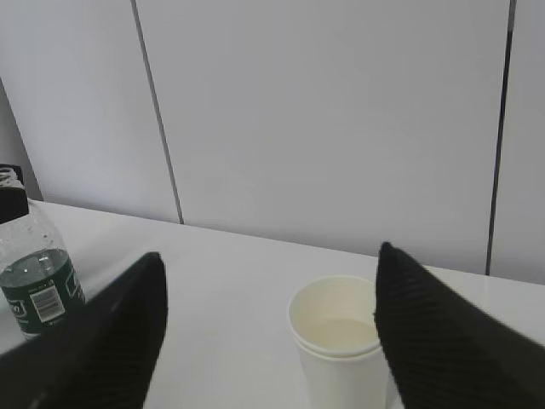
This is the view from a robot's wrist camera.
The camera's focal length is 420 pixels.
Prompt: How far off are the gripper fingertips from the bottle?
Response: 13.4 inches.

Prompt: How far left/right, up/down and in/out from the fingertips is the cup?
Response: Right: 1.9 inches / down: 5.7 inches / forward: 5.8 inches.

